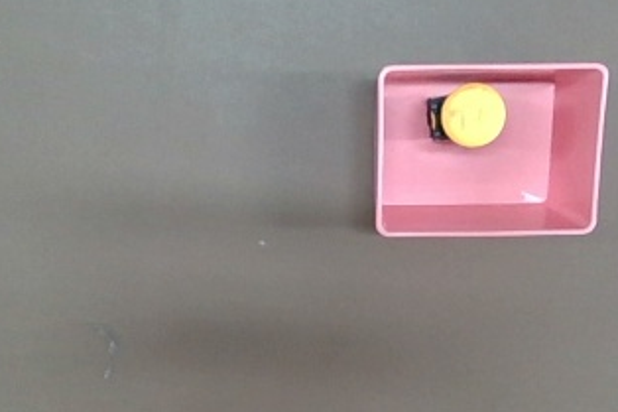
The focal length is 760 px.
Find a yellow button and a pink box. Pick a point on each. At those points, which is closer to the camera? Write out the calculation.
Yellow button: at (473, 113), depth ≈ 46.8 cm
Pink box: at (526, 184), depth ≈ 56.0 cm
Comparison: 46.8 < 56.0
Closer to the camera: yellow button
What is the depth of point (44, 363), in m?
0.597
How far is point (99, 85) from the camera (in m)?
0.547
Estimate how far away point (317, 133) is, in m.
0.555
